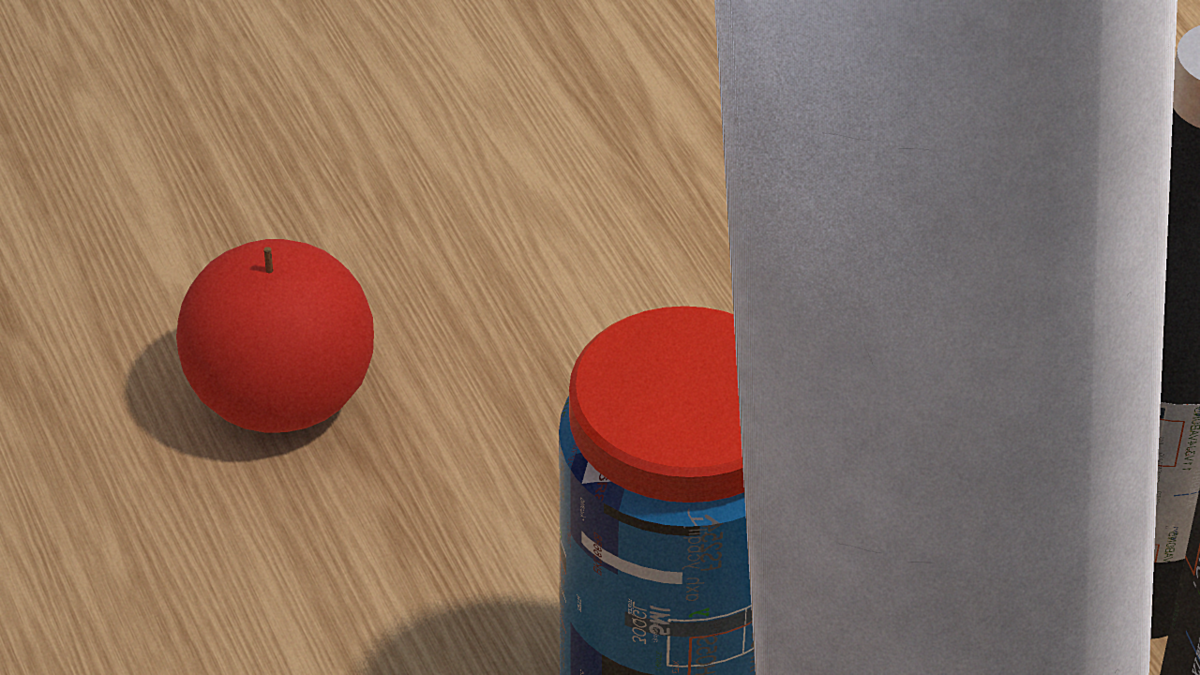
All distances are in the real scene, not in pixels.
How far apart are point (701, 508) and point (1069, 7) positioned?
0.488 meters

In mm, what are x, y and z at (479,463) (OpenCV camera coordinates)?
(-43, 45, 1109)

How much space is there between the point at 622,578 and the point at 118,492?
23.8 centimetres

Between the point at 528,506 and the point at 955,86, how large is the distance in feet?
2.185

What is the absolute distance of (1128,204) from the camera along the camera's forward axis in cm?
46.5

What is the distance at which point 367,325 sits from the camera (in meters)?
1.099

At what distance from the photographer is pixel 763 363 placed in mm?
492

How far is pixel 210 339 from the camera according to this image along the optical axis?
3.542 ft

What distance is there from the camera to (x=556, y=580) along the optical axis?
3.515 ft

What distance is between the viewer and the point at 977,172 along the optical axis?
44.8cm

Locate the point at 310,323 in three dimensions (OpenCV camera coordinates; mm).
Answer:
(-99, -5, 1078)

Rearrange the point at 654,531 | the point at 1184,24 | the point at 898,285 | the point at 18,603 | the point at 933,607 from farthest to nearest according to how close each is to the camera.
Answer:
the point at 1184,24 > the point at 18,603 > the point at 654,531 > the point at 933,607 > the point at 898,285

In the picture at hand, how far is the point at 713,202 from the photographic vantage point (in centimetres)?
120.5

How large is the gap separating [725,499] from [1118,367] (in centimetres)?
43.6

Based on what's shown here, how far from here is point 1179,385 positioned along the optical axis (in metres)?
0.967

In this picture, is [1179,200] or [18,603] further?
[18,603]

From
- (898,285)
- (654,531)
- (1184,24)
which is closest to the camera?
(898,285)

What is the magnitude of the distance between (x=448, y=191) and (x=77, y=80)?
0.163m

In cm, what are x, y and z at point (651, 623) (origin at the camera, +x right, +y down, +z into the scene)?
(1.5, 8.6, 94.7)

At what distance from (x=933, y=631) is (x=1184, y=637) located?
0.433m

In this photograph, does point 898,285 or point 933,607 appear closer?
point 898,285

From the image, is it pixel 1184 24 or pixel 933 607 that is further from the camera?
pixel 1184 24

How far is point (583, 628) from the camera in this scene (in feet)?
3.184
